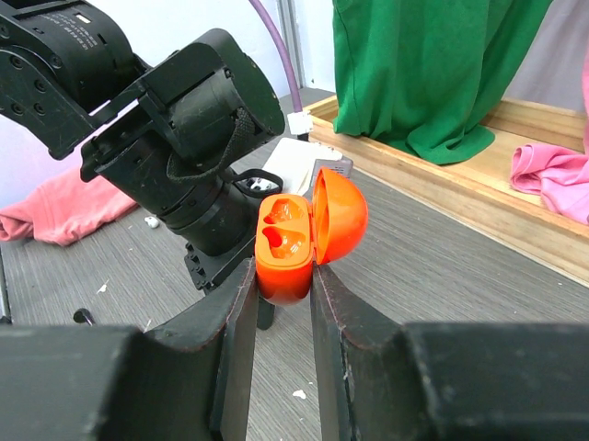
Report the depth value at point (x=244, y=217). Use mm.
around 271 mm
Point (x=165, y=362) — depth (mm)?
around 45 mm
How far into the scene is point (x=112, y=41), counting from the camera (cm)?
around 21.2 cm
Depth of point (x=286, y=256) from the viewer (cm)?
around 12.6 cm
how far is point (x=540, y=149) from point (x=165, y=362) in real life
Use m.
around 0.488 m
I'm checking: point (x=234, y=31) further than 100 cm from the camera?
nope
